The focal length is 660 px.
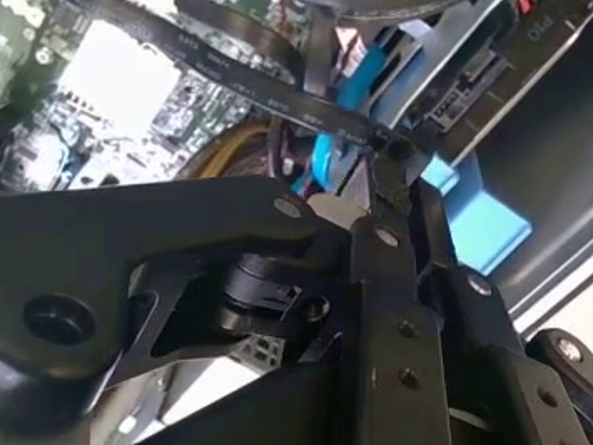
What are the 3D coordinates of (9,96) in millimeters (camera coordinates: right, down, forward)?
(-141, -62, 342)

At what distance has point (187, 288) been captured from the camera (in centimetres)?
10.4

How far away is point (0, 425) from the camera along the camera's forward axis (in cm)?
7.0

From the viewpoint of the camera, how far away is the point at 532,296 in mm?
203

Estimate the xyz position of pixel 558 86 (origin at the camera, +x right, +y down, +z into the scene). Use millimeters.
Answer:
(106, -55, 258)

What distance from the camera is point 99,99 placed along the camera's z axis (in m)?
0.332

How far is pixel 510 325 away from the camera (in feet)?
0.364

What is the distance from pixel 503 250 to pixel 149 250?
0.141 metres

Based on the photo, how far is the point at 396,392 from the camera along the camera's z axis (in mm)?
78

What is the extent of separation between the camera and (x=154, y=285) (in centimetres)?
9.2

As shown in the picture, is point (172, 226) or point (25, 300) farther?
point (172, 226)

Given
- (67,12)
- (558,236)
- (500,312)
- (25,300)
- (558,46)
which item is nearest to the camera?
(25,300)

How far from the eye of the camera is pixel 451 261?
127 millimetres

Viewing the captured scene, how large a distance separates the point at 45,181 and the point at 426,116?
0.803 ft

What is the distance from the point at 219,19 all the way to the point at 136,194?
0.110m

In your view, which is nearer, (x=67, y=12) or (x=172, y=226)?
(x=172, y=226)

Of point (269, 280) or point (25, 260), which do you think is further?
point (269, 280)

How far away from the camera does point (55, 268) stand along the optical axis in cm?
7.8

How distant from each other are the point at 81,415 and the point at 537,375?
0.060 metres

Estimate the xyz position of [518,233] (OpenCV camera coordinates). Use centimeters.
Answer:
(6.8, 0.3, 19.7)

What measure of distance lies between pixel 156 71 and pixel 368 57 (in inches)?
4.83

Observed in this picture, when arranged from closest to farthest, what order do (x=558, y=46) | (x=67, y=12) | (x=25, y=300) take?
1. (x=25, y=300)
2. (x=558, y=46)
3. (x=67, y=12)
